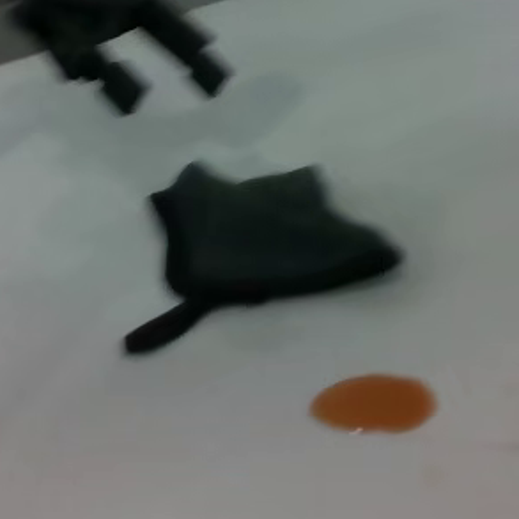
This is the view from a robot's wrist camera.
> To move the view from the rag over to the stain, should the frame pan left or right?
right
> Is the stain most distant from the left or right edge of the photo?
left
